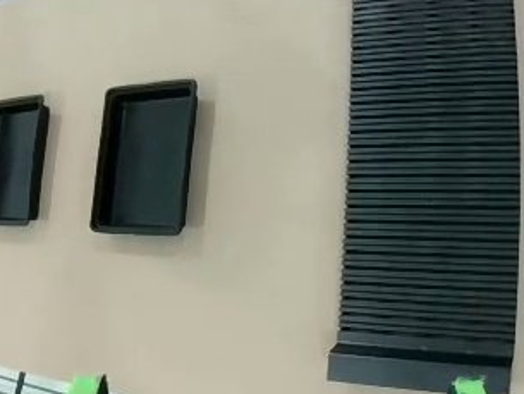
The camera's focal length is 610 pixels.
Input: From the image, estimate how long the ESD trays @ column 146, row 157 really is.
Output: About 18.9 centimetres.
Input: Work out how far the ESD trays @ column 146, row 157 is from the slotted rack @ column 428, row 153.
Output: About 36.0 centimetres.
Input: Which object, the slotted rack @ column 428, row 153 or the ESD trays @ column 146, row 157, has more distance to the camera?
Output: The ESD trays.
